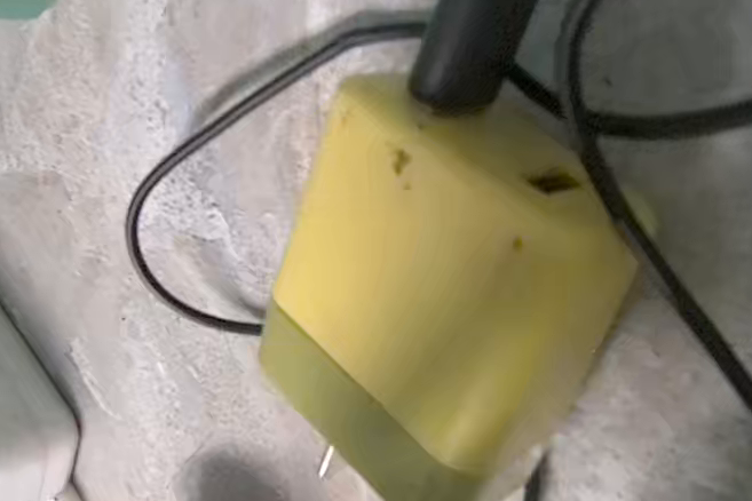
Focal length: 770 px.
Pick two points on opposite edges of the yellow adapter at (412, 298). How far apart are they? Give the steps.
Physical size: about 4.4 cm
Opposite edges: (285, 257), (595, 358)
Size in the image = sqrt((595 - 285)^2 + (358 - 257)^2) = 326 px
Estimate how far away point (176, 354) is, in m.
0.19
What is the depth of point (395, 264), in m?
0.10
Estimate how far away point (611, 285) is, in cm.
9.2
